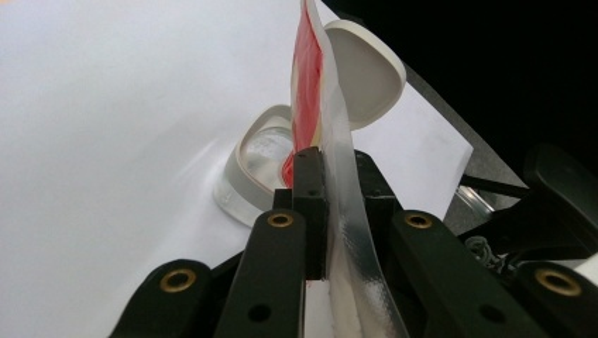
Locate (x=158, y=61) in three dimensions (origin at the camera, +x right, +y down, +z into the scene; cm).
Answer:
(-14.9, -11.5, 32.4)

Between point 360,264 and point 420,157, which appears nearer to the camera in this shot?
point 360,264

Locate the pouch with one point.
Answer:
(332, 127)

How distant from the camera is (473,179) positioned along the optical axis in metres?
1.333

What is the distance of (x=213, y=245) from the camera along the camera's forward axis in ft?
0.926

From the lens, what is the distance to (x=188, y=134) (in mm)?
309

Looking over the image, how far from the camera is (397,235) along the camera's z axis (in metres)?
0.071

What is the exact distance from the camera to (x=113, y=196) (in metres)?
0.263

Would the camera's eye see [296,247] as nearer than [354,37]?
Yes

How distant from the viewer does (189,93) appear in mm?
325

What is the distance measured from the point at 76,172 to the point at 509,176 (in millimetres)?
1700

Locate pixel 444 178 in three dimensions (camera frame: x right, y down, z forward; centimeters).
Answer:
(20.6, 1.3, 43.1)

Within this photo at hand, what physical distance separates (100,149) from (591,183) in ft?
1.887

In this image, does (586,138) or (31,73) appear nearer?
(31,73)

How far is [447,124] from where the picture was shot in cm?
47.1

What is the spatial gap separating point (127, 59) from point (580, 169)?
1.855 feet

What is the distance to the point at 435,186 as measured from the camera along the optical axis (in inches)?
16.48
